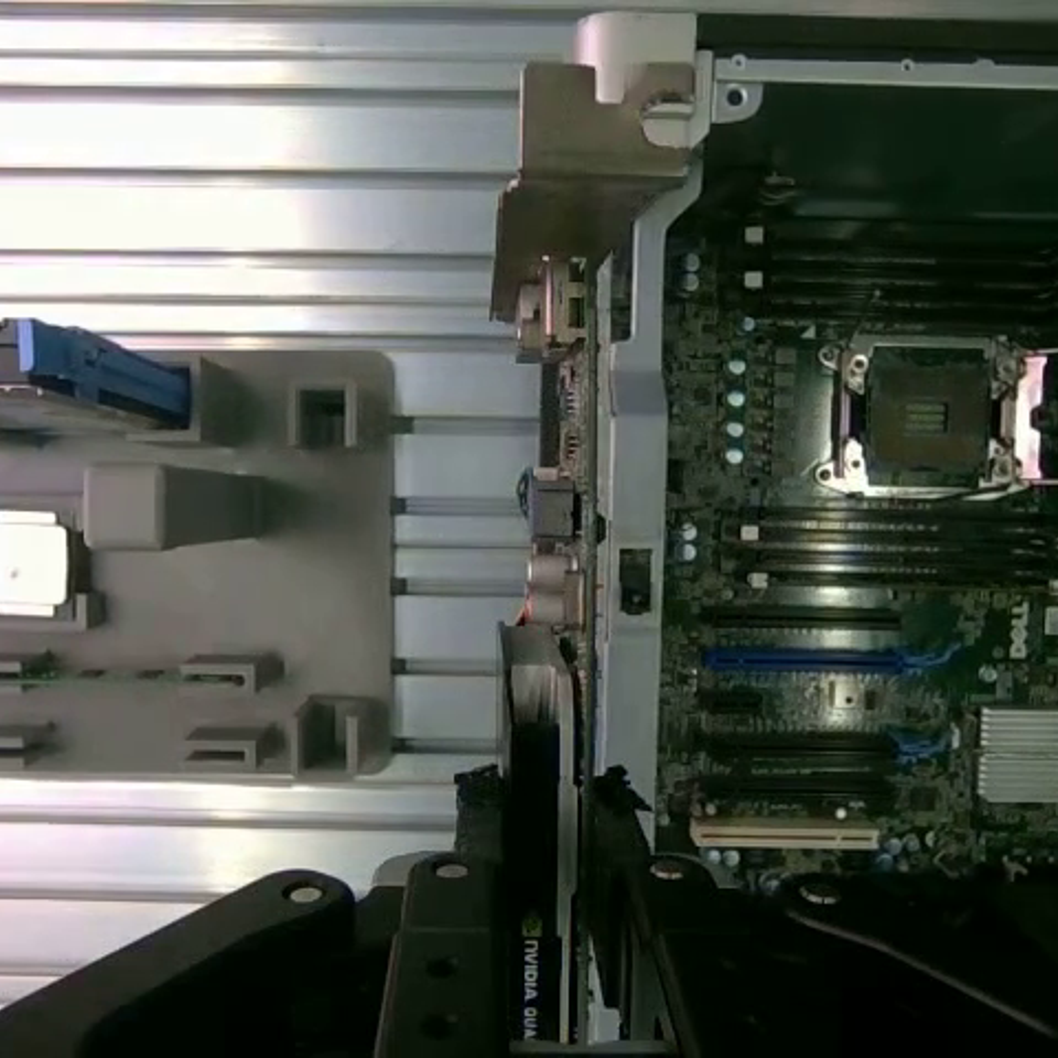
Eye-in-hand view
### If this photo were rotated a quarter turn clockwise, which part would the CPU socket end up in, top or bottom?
bottom

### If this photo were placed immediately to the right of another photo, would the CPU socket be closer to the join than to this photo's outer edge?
no

